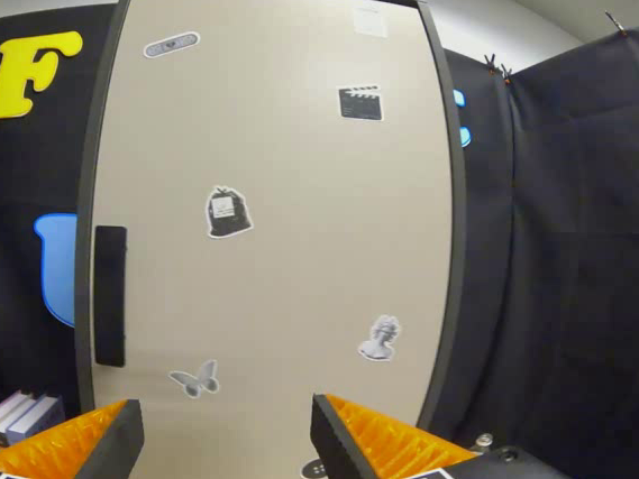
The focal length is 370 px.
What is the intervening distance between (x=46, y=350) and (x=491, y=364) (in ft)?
4.024

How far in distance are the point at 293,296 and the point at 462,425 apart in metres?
1.030

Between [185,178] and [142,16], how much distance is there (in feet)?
0.843

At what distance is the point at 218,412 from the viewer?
1.068ft

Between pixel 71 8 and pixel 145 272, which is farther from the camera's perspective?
pixel 71 8

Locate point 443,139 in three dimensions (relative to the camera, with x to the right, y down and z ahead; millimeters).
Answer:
(138, -120, 370)

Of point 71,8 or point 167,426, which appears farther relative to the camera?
point 71,8

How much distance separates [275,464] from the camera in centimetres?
33.7

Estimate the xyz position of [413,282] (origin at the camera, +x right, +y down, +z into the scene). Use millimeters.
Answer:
(96, 47, 360)

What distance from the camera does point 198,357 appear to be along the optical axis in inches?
12.72

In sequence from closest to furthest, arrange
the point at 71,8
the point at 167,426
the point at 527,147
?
the point at 167,426
the point at 71,8
the point at 527,147

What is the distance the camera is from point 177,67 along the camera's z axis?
33.0 cm

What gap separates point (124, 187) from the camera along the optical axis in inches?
12.42

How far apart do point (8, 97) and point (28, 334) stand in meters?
0.713

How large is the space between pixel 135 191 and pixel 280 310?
0.628 ft

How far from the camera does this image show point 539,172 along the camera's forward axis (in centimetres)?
97.5

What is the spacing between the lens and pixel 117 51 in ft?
1.054

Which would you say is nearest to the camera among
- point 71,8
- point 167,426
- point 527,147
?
point 167,426

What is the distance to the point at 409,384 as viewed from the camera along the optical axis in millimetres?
358

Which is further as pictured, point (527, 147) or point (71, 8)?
point (527, 147)

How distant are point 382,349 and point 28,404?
582 mm

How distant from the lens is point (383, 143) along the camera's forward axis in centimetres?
36.0

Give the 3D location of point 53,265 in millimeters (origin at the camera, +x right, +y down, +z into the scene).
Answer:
(-570, 64, 645)
